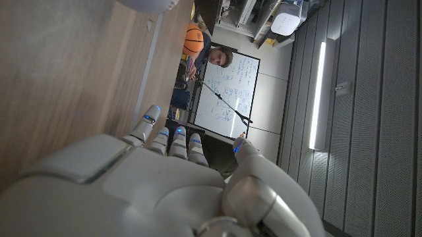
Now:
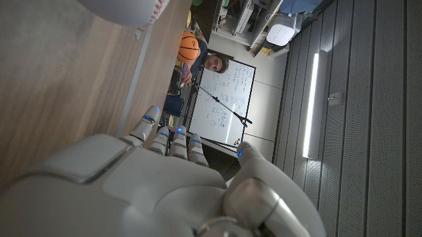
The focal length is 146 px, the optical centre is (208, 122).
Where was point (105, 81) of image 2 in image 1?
[122, 71]
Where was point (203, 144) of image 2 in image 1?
[209, 137]
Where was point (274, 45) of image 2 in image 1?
[279, 35]
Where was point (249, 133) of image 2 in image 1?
[254, 127]
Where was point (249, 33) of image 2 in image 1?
[253, 24]
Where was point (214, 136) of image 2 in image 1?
[219, 130]
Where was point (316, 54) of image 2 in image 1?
[323, 43]
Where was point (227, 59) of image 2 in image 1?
[230, 53]
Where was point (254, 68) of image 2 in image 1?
[258, 60]
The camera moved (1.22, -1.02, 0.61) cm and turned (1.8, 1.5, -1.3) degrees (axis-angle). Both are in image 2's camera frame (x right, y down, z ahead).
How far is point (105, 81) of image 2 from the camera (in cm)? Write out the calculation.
In image 1: (122, 71)
Lens distortion: small
Without the rotation = (122, 71) rotated by (-1.8, -1.5, 1.3) degrees = (119, 73)
Shift in x = 119 - 105 = 14 px
Pixels from centre = 119 - 208 = -89 px
Depth = (focal length · move right - pixels from centre · move ahead) / shift = (146 · 1.22 - (-89) · 0.61) / 14 = (178.12 - (-54.29)) / 14 = 232.41 / 14 = 16.6 cm
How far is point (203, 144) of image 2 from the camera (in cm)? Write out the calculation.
In image 1: (209, 137)
Lens distortion: small
Without the rotation = (209, 137) rotated by (-1.8, -1.5, 1.3) degrees = (205, 142)
Shift in x = 205 - 203 = 2 px, too small to triangulate
Depth by eye ≈ 67.6 cm
